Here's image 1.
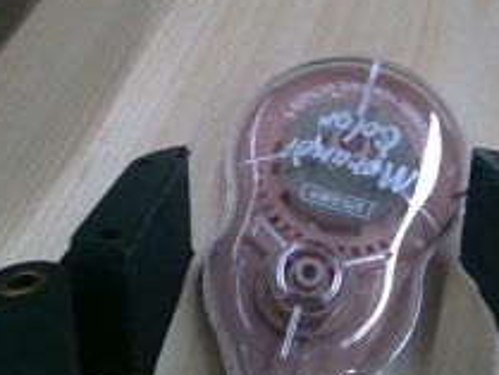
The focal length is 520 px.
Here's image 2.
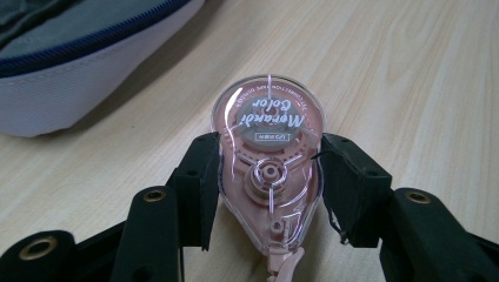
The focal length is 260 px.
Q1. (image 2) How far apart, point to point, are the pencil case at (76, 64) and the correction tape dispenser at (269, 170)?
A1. approx. 9.4 centimetres

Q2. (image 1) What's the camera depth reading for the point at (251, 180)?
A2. approx. 9.5 centimetres

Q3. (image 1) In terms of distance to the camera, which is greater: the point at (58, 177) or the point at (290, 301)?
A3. the point at (58, 177)

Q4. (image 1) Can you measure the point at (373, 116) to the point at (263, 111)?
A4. approx. 2.1 centimetres

